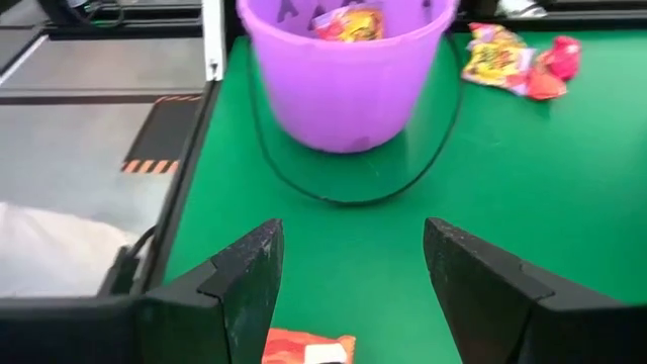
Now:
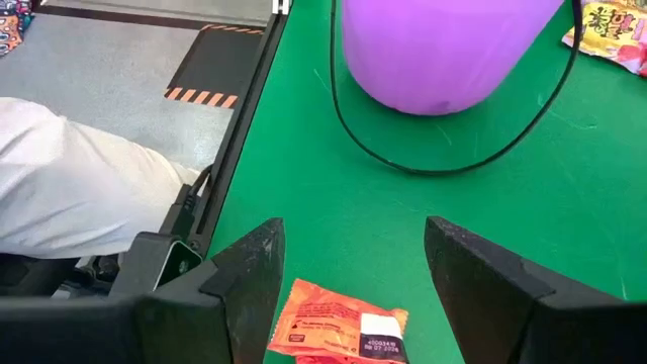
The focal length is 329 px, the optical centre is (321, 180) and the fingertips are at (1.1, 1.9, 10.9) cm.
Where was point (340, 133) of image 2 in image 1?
[276, 180]
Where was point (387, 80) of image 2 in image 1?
[309, 126]
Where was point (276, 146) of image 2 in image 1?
[217, 200]
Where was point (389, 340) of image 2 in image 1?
out of view
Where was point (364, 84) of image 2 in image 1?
[291, 133]
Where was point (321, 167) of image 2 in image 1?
[261, 213]
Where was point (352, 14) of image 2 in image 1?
[268, 74]
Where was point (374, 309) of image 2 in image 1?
[319, 339]
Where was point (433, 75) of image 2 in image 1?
[345, 116]
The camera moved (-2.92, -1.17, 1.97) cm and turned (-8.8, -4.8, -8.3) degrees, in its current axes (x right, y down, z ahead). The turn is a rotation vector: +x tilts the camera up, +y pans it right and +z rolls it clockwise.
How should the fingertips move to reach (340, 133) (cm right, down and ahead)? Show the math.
In image 1: (276, 180)
Lens distortion: small
Without the rotation = (276, 180) rotated by (8.8, 4.8, 8.3) degrees = (308, 125)
Parallax in x = 308 - 340 = -32 px
Pixels from centre = 308 - 321 = -13 px
Depth = (focal length * move right - pixels from centre * move ahead) / parallax = (329 * (-2.92) - (-13) * 1.97) / (-32) = (-960.68 - (-25.61)) / (-32) = -935.07 / (-32) = 29.2 cm
Right of the camera = (x - centre x) * depth / focal length = (340 - 321) * 29.2 / 329 = 1.7 cm
Down from the camera = (y - centre y) * depth / focal length = (133 - 180) * 29.2 / 329 = -4.2 cm
From the fingertips = (right, down, depth) - fingertips = (1.7, -4.2, 29.2) - (1.1, 1.9, 10.9) = (0.6, -6.1, 18.3) cm
Would the fingertips close on that exact spot? no
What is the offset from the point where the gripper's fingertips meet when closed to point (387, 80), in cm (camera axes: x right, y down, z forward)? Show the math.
In image 1: (309, 126)
Lens distortion: small
Without the rotation = (309, 126) rotated by (8.8, 4.8, 8.3) degrees = (349, 73)
Parallax in x = 349 - 387 = -38 px
Pixels from centre = 349 - 321 = 28 px
Depth = (focal length * move right - pixels from centre * move ahead) / parallax = (329 * (-2.92) - 28 * 1.97) / (-38) = (-960.68 - 55.16) / (-38) = -1015.84 / (-38) = 26.7 cm
Right of the camera = (x - centre x) * depth / focal length = (387 - 321) * 26.7 / 329 = 5.4 cm
Down from the camera = (y - centre y) * depth / focal length = (80 - 180) * 26.7 / 329 = -8.1 cm
From the fingertips = (right, down, depth) - fingertips = (5.4, -8.1, 26.7) - (1.1, 1.9, 10.9) = (4.3, -10.0, 15.8) cm
Would the fingertips close on that exact spot? no
